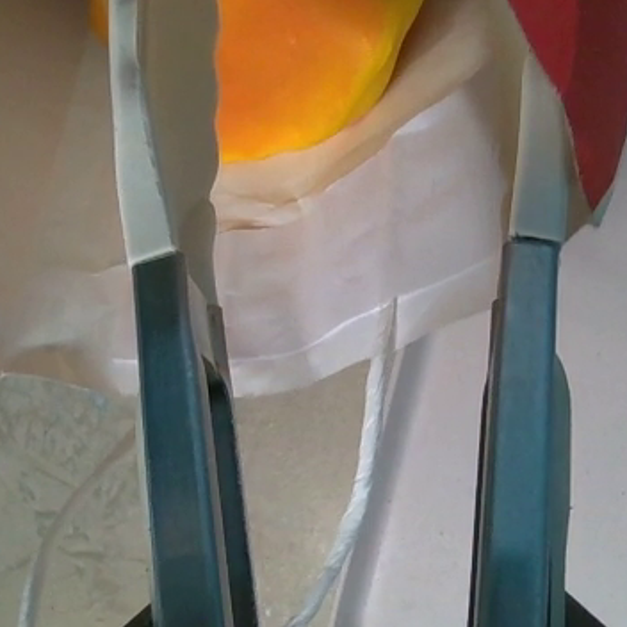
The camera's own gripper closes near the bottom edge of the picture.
forward distance from fingertips along the approach axis to the thin white bag handle seen at (360,494) (millimeters): 144
